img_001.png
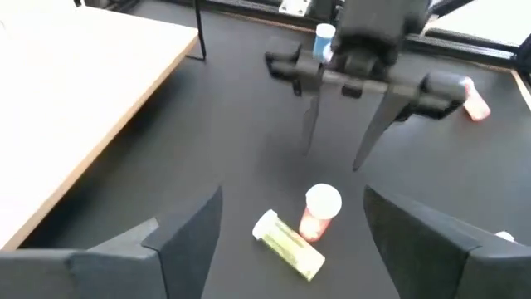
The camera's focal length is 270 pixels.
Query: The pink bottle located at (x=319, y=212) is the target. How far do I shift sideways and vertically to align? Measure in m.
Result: right by 0.030 m, then down by 0.058 m
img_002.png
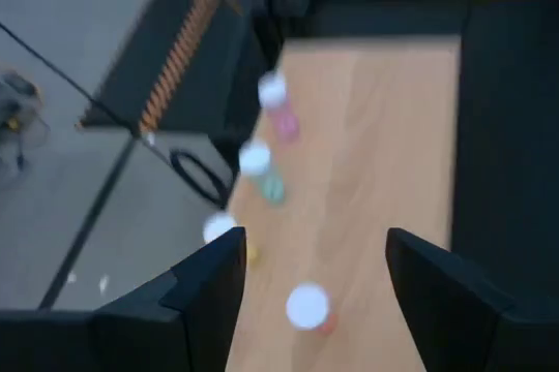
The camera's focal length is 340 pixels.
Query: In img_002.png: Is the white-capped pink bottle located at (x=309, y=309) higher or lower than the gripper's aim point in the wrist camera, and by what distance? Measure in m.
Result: down by 0.086 m
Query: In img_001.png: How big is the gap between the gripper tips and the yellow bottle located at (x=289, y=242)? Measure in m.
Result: 0.136 m
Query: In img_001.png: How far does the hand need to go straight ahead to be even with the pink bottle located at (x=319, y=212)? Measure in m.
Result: 0.081 m
